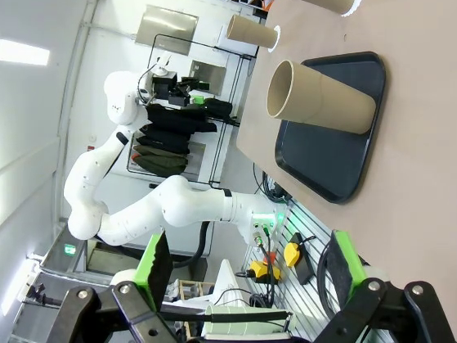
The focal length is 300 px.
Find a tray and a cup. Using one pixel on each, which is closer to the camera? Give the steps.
Tray: pixel (324, 158), depth ≈ 55.3 cm
Cup: pixel (302, 95), depth ≈ 38.1 cm
Depths: 38.1 < 55.3
Closer: cup
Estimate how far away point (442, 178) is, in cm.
29.6
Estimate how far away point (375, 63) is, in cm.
44.6
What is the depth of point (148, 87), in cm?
86.2
